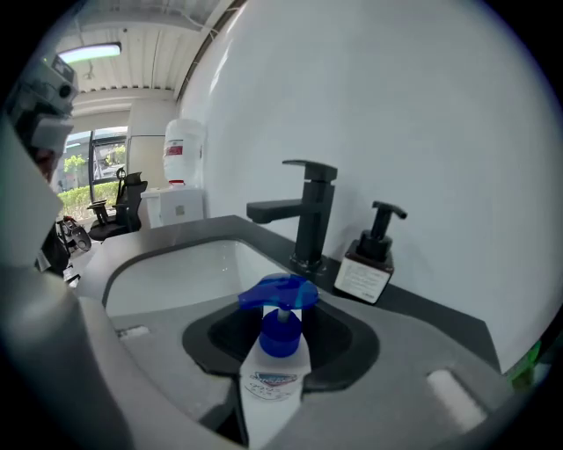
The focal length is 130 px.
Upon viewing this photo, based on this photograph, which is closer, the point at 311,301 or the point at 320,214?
the point at 311,301

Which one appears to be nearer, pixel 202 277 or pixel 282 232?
pixel 202 277

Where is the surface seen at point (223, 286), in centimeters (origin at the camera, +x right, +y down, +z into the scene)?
(-14.5, 14.4, 29.0)

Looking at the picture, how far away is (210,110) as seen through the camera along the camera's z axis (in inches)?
23.58

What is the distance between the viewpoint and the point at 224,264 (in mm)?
312

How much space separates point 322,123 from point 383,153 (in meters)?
0.14

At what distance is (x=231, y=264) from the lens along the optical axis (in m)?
0.32

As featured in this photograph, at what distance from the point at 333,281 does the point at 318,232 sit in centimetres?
8.3

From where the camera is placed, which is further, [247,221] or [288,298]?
[247,221]

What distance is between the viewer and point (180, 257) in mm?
258

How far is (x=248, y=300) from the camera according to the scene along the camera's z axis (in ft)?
0.24

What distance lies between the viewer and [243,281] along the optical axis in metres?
0.30

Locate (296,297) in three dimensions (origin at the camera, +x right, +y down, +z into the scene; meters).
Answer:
(0.008, 0.045, 0.078)

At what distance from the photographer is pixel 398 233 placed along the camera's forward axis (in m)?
0.18

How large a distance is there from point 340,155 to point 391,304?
10.45 inches

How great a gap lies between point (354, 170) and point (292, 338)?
0.860 feet

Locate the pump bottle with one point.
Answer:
(274, 376)

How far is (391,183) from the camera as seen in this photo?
0.583 feet
